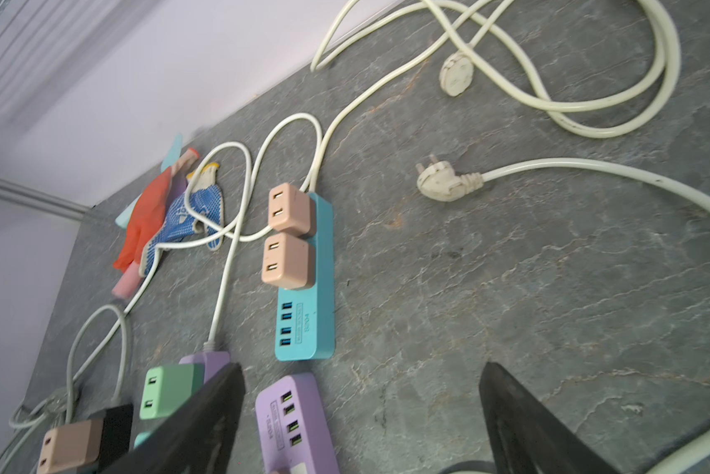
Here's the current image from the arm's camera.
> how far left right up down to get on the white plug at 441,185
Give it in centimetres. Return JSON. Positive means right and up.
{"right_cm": 7.4, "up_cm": 0.0}
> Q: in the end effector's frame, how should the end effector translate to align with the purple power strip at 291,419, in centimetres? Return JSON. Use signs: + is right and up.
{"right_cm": -5.6, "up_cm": -16.0}
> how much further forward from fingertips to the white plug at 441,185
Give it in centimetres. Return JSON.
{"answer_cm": 17.3}
